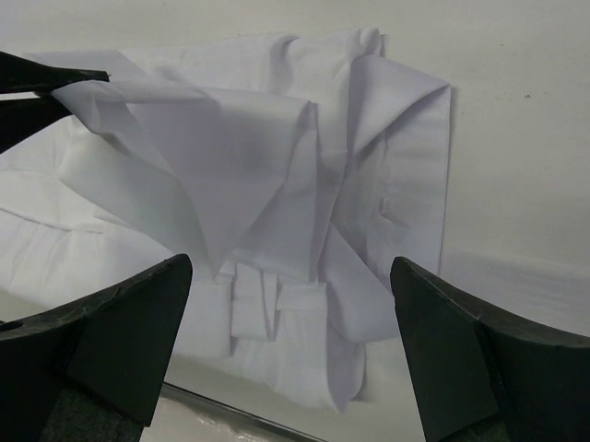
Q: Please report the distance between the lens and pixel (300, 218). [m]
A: around 0.232 m
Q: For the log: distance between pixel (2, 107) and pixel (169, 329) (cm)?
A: around 11.1 cm
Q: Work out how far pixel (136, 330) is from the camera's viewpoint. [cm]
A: around 10.2 cm
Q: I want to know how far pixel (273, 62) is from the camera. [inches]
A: around 9.2 in
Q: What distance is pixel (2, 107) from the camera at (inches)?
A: around 5.6 in
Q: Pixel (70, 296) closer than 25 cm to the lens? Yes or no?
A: no
